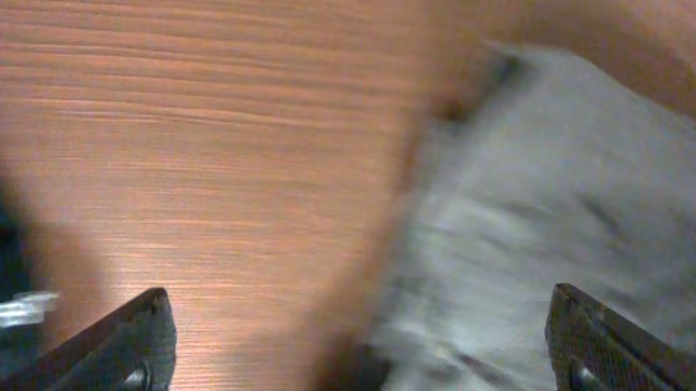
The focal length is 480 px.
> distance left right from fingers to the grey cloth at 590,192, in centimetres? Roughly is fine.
11cm right or so.
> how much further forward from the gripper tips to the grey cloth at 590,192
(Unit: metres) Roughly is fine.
0.13m or so.
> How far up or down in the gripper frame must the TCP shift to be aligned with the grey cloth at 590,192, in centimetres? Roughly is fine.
Go 5cm down.
